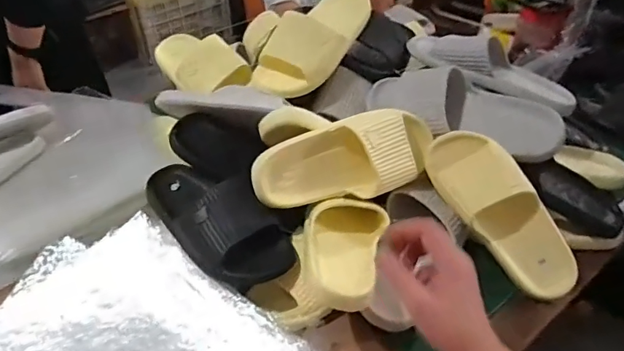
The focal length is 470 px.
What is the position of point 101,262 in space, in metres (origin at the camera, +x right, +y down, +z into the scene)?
(-0.282, 0.117, 0.632)

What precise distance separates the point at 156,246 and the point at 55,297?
13.4 centimetres

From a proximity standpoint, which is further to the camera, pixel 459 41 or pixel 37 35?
pixel 37 35

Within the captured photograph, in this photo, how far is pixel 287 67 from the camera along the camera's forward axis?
2.416ft

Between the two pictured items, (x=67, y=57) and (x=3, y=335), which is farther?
(x=67, y=57)

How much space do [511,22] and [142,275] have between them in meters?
1.230

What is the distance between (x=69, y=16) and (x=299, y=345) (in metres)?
1.166

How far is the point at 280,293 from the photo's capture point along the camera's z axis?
2.031 feet

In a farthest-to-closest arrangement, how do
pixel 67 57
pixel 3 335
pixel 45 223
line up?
pixel 67 57, pixel 45 223, pixel 3 335

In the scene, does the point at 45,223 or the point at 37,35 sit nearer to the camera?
the point at 45,223

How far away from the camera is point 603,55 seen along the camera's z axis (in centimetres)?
149.5

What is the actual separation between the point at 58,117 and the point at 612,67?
1.590 meters

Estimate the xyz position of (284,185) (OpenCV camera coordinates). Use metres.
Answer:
(-0.036, 0.013, 0.626)

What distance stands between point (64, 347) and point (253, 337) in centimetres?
21.9

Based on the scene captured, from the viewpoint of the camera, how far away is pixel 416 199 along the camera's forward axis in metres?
0.652

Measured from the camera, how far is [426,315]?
400 mm

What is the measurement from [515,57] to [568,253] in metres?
0.831

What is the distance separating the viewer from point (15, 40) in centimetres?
108.0

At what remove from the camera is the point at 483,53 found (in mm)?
772

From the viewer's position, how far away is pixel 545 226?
628 millimetres

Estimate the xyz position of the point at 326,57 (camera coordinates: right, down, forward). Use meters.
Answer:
(0.023, -0.191, 0.765)

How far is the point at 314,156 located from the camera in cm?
62.8

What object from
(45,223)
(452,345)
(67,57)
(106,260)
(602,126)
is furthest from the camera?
(67,57)
